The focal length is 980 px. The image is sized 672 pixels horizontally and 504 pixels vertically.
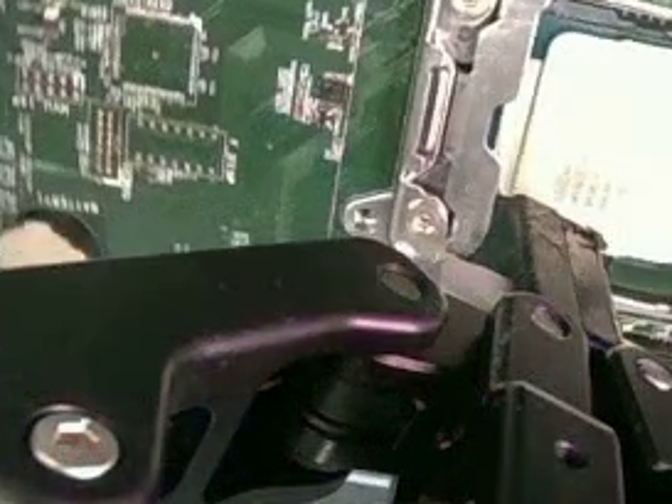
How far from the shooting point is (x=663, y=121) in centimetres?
18.4

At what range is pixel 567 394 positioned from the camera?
0.106 m

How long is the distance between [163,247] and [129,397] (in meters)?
0.144

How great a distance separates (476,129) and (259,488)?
107 mm

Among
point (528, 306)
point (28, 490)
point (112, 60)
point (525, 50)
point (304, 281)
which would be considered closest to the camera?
point (28, 490)

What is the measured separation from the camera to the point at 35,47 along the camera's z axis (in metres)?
0.204

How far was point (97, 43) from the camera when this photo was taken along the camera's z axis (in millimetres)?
202

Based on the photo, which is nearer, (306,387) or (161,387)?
(161,387)

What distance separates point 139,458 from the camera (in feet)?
0.243

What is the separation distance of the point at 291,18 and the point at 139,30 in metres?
0.030

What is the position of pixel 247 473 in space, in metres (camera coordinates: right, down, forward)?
(-0.009, 0.024, 0.105)

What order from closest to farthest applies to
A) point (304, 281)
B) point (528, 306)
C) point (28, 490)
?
point (28, 490)
point (304, 281)
point (528, 306)

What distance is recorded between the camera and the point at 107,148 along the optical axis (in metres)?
0.212

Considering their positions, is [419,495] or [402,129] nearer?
[419,495]

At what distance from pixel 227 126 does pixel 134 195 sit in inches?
1.06

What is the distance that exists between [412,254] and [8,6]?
93mm

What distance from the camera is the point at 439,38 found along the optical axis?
18.7cm

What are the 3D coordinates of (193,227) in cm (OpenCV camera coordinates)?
(-3.0, -0.5, 21.8)

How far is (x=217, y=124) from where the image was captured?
0.206 m

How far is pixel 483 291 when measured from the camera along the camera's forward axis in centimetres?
13.3

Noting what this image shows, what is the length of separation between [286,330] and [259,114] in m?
0.113

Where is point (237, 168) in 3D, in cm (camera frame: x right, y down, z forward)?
(-2.0, -1.7, 21.0)

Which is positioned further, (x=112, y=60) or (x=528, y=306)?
(x=112, y=60)
